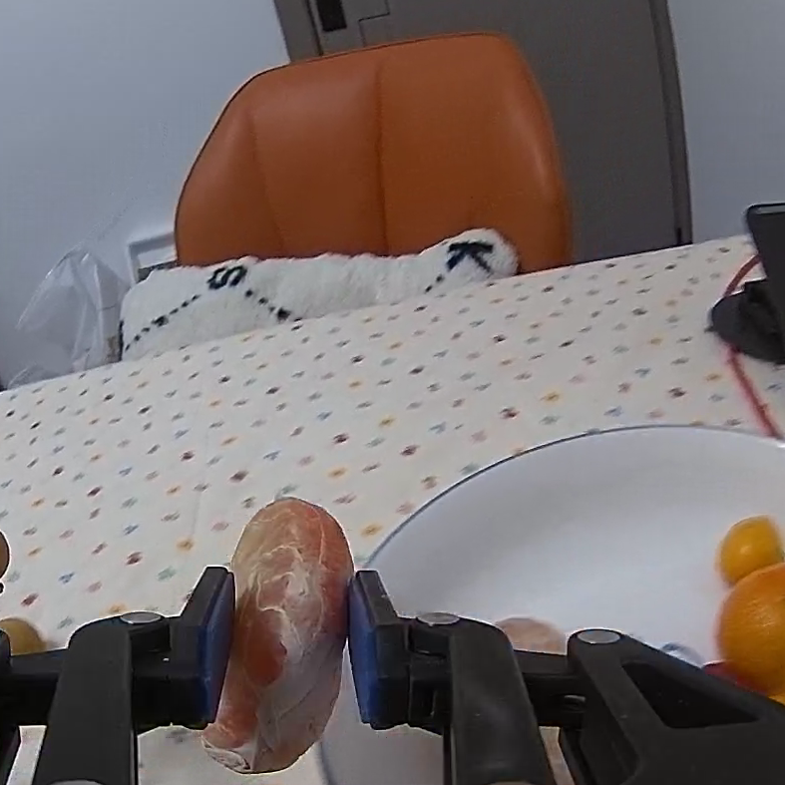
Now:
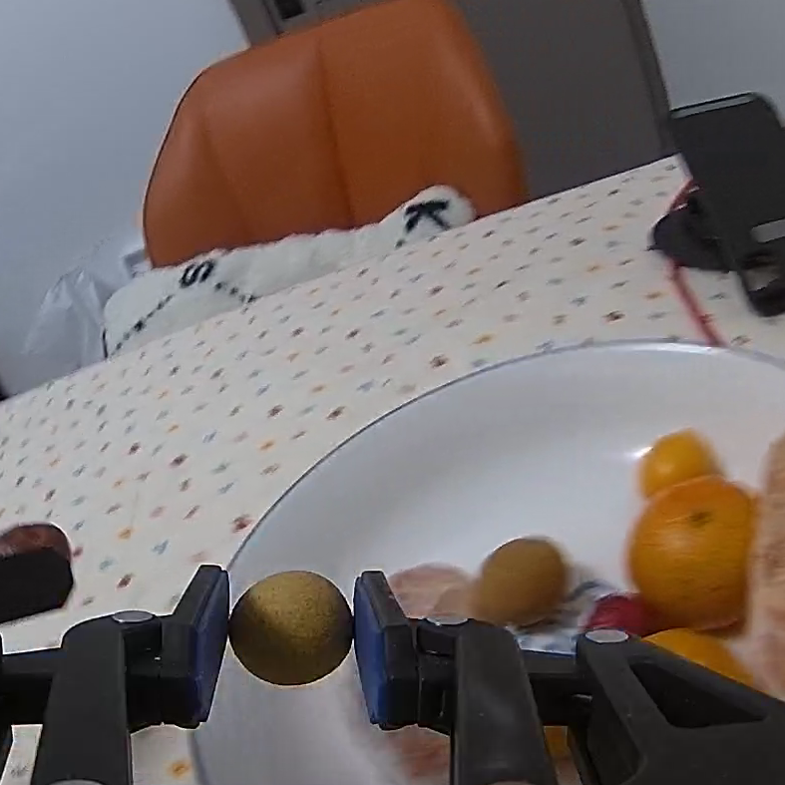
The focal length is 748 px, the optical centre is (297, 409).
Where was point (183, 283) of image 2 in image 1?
[211, 285]
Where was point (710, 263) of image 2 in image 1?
[766, 354]
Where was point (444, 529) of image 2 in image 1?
[533, 588]
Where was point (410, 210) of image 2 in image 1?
[453, 248]
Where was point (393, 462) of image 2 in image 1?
[493, 513]
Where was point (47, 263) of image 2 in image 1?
[52, 240]
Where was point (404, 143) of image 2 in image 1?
[452, 179]
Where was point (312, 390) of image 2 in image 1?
[379, 423]
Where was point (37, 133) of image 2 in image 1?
[61, 108]
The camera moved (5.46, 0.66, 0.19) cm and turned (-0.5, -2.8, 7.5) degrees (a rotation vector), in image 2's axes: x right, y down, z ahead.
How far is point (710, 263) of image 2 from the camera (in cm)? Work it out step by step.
Same point in image 1: (766, 354)
Lens distortion: too large to triangulate
Depth by eye ≈ 32.3 cm
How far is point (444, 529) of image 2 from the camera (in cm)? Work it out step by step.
Same point in image 1: (533, 588)
Lens distortion: too large to triangulate
Depth by eye ≈ 24.6 cm
